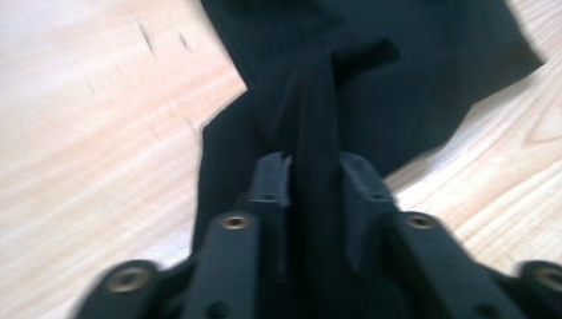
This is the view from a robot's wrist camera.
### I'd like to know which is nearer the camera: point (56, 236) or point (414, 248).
point (414, 248)

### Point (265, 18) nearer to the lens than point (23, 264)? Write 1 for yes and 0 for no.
0

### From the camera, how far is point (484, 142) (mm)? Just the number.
145

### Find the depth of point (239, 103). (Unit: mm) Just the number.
158

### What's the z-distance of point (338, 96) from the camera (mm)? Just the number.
157

